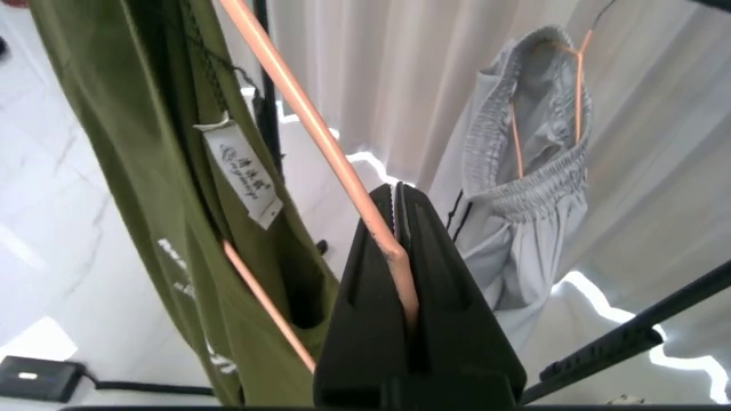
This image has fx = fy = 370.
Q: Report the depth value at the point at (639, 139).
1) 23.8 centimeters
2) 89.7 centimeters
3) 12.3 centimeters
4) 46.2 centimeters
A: 2
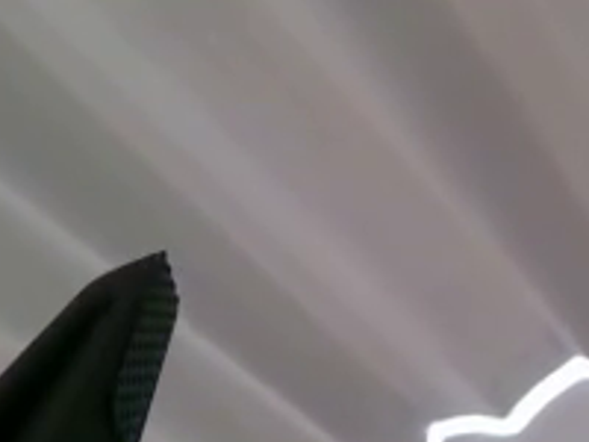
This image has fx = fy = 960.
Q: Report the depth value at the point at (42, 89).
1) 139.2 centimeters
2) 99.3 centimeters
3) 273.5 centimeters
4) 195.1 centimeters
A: 2
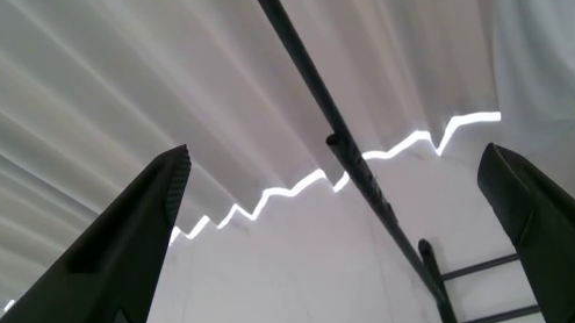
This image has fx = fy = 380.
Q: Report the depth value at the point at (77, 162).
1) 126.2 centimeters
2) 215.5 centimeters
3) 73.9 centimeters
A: 1
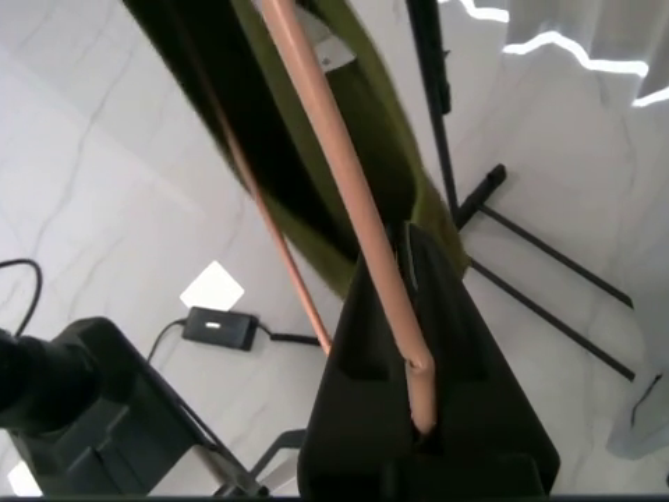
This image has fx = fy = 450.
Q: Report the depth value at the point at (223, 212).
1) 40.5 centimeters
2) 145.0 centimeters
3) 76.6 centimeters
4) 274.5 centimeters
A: 2
